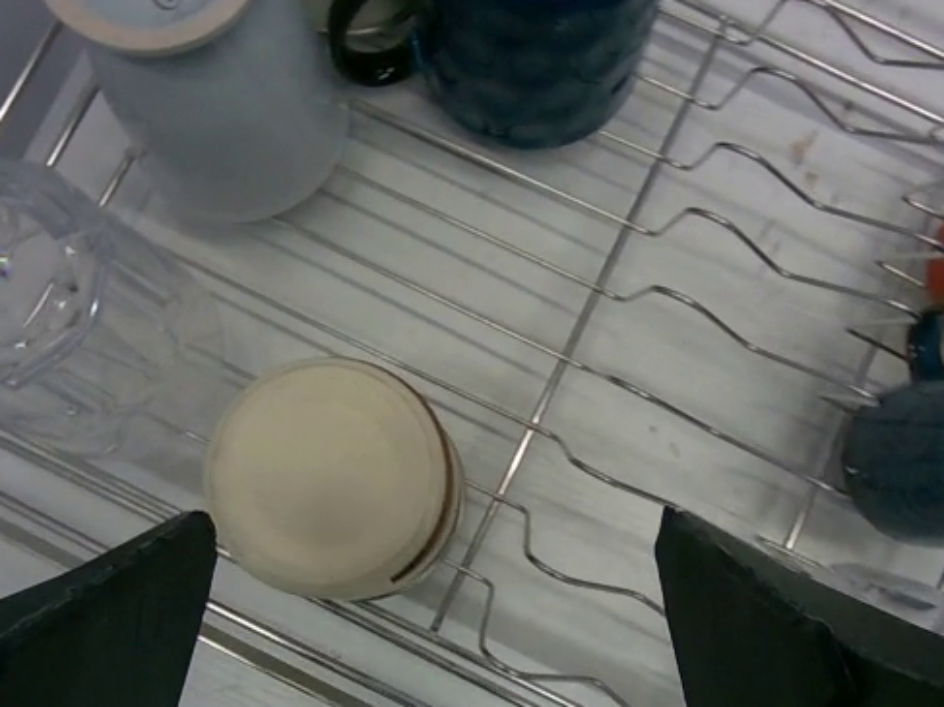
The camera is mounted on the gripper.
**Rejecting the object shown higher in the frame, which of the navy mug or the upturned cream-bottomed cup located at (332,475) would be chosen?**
The upturned cream-bottomed cup.

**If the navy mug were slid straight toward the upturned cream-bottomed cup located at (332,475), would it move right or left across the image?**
Left.

